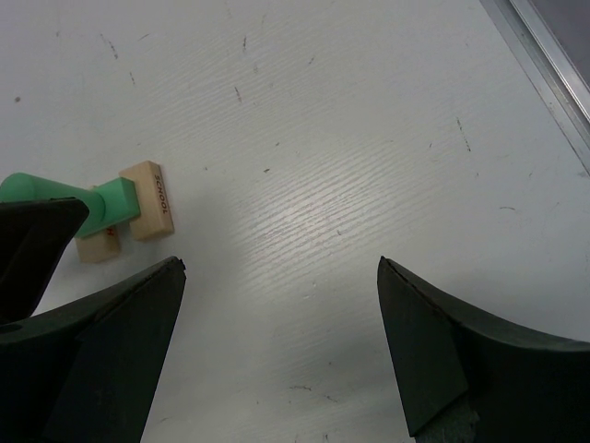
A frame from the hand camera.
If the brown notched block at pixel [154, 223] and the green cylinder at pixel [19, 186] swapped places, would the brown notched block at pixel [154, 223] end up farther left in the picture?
yes
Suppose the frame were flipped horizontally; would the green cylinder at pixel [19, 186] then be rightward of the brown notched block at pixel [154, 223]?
yes
